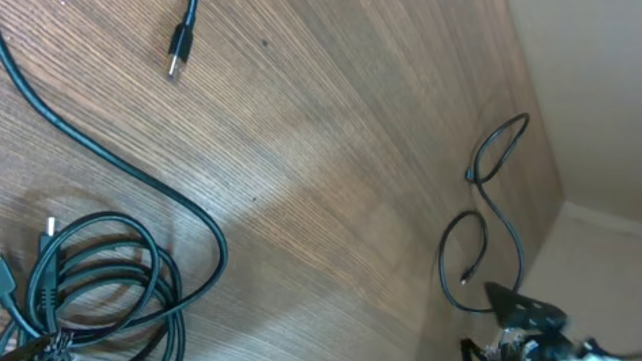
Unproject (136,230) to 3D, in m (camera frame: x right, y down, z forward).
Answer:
(-0.124, 0.033, 0.284)

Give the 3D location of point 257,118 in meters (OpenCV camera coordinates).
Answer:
(-0.049, -0.046, 0.333)

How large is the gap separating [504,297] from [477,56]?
0.278 metres

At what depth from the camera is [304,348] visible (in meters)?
0.449

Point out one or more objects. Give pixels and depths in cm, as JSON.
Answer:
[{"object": "coil", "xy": [102, 306], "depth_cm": 27.9}]

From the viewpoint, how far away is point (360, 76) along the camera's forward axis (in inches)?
15.87

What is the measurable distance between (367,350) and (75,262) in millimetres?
388

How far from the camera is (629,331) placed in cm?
77.8

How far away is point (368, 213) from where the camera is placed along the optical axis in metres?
0.466

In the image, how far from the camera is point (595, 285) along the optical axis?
2.741ft

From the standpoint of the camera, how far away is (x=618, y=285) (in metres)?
0.817

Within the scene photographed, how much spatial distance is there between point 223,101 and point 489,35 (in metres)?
0.372

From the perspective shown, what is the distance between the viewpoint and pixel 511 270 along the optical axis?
82.3cm

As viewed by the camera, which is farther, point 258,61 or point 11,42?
point 258,61

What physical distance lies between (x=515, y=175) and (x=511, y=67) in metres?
0.187

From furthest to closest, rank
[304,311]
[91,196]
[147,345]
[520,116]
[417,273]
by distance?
[520,116] > [417,273] > [304,311] > [147,345] > [91,196]

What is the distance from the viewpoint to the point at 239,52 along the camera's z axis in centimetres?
30.8

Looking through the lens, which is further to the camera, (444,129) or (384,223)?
(444,129)
